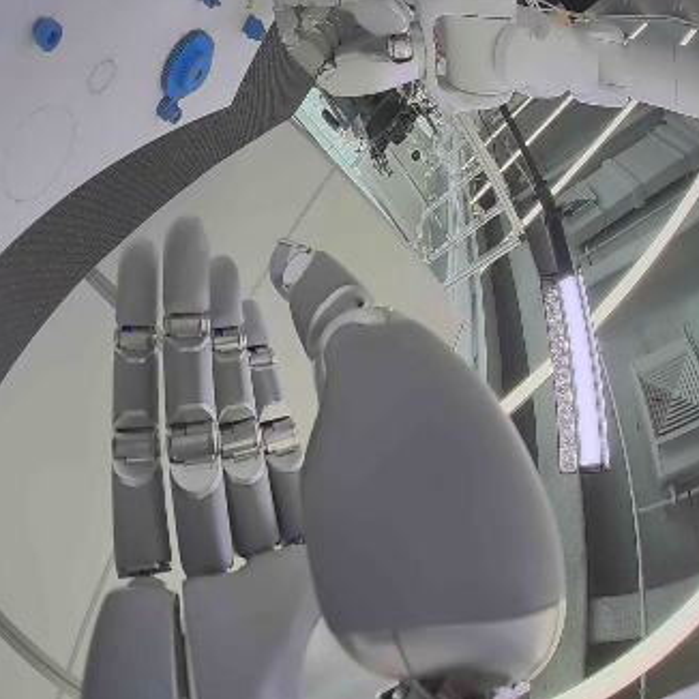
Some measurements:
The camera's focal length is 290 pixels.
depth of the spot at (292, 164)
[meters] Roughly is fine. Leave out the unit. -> 1.28
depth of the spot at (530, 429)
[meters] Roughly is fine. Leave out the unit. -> 2.29
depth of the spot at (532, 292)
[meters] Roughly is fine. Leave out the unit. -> 2.76
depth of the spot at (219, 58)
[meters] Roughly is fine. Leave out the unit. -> 0.26
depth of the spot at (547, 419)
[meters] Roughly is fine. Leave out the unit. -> 2.17
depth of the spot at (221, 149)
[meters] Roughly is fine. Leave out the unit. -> 0.48
